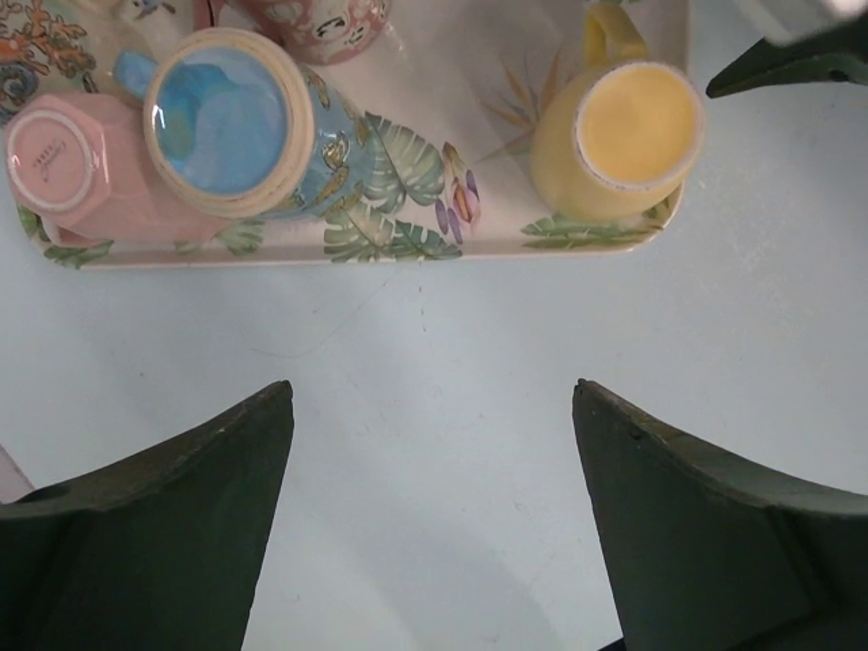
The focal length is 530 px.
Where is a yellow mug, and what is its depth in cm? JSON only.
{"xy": [619, 136], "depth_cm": 23.1}
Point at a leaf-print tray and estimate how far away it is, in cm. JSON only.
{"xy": [453, 87], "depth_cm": 33.0}
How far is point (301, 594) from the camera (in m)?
0.411
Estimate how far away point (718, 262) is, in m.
0.332
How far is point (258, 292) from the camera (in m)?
0.374
